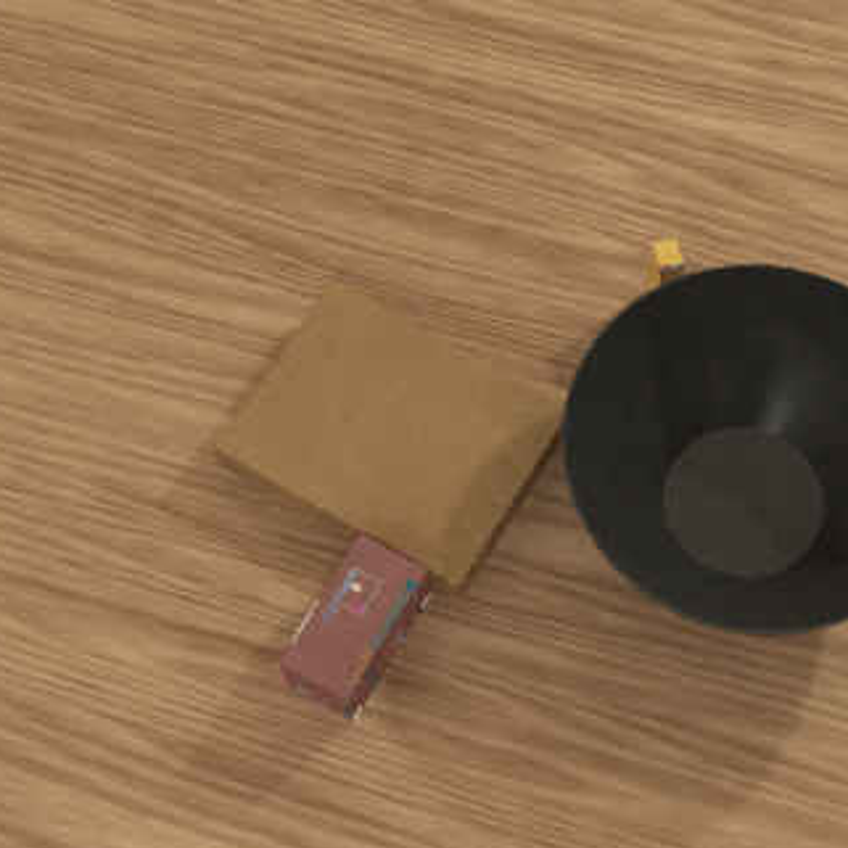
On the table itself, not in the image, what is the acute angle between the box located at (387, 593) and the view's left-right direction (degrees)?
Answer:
60 degrees.
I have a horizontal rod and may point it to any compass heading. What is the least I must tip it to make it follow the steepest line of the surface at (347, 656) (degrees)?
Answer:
0 degrees.
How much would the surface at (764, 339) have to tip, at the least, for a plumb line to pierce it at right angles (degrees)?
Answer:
54 degrees.
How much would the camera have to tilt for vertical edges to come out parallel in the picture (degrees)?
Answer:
66 degrees.
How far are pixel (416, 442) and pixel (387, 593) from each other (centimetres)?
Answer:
9.9 centimetres.
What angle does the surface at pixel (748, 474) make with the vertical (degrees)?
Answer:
90 degrees.
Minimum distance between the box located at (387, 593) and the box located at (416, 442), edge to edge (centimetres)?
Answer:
0.5 centimetres.
